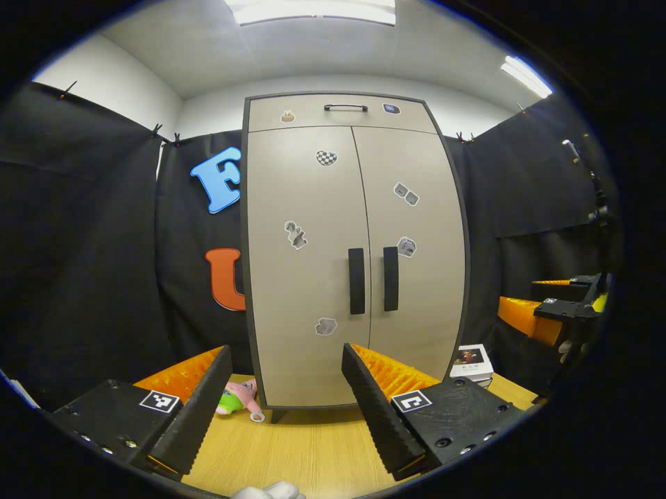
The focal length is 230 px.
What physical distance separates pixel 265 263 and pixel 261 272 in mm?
21

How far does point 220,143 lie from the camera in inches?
33.84

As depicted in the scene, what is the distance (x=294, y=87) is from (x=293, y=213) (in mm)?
1624

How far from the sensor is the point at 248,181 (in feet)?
1.386

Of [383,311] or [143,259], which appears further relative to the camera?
[143,259]

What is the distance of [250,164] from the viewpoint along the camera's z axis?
1.393 ft

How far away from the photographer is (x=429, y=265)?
478mm

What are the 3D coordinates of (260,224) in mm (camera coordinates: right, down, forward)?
(-143, -57, 423)

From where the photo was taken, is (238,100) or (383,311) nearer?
(383,311)

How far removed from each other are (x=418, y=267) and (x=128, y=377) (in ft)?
3.347

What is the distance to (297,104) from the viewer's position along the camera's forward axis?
1.471 ft

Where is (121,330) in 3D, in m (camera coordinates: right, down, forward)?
(-0.710, 0.326, 0.451)

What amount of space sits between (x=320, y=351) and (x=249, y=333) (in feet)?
0.538

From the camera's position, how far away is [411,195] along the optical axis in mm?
475

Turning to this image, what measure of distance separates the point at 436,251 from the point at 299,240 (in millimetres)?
312

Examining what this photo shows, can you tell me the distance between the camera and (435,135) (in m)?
0.480

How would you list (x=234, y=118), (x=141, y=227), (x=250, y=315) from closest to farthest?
1. (x=250, y=315)
2. (x=141, y=227)
3. (x=234, y=118)

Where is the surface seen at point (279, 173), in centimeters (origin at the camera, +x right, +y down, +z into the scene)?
(-10.6, -18.3, 43.3)

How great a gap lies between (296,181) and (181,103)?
6.049 ft

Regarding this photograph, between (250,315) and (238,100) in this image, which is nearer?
(250,315)

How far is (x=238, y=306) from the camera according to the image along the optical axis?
32.12 inches

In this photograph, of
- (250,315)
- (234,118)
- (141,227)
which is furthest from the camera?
(234,118)

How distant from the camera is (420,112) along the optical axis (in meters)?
0.489
